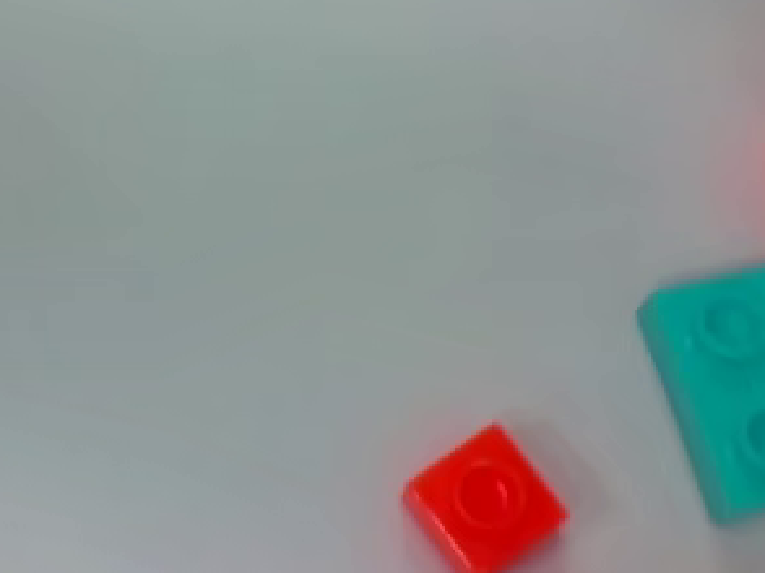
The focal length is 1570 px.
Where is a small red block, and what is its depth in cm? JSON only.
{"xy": [485, 503], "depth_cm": 20.3}
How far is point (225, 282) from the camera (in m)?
0.225
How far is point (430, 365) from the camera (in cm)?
21.9
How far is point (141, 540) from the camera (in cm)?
21.2
